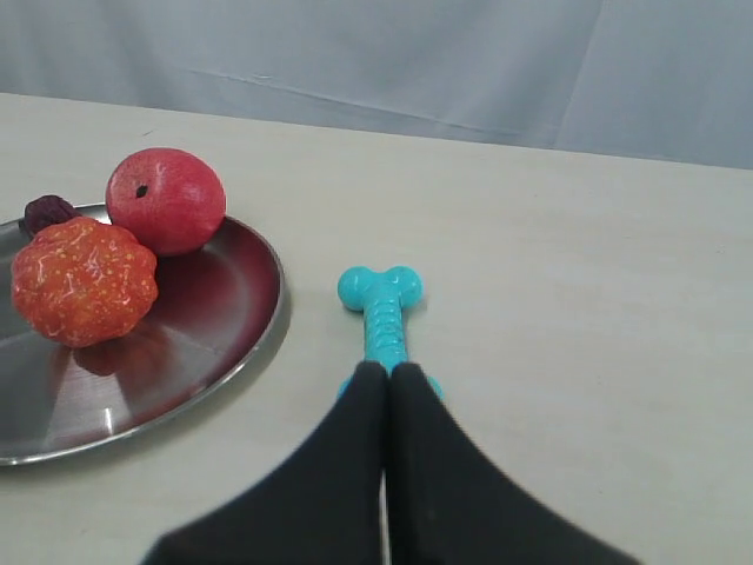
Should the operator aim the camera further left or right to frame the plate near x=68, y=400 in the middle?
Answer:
left
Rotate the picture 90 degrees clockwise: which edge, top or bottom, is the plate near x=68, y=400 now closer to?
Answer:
top
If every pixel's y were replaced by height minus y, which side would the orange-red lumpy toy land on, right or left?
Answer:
left
